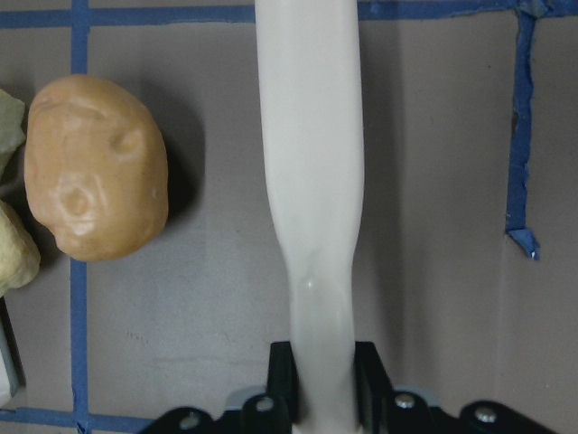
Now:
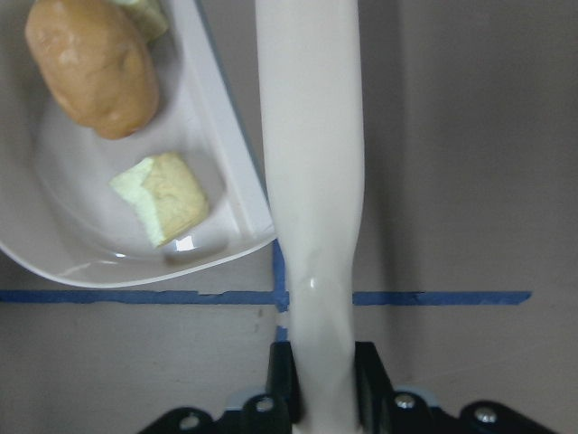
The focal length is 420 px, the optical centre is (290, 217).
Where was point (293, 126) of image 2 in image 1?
moved
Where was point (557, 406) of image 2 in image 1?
out of view
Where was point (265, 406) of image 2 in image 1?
on the gripper
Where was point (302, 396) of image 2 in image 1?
moved
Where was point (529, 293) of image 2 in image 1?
hidden
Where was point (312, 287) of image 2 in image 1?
moved
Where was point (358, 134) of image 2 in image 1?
moved
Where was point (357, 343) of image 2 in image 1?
on the gripper
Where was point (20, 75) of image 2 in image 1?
out of view
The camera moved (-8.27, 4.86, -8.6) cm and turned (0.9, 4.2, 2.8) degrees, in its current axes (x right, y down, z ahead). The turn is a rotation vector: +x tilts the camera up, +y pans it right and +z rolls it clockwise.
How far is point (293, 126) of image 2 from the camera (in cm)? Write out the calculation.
In image 1: it moved, so can't triangulate
Depth ≈ 15.0 cm
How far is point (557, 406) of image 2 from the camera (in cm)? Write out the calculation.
In image 1: out of view, so can't triangulate
Depth ≈ 31.7 cm
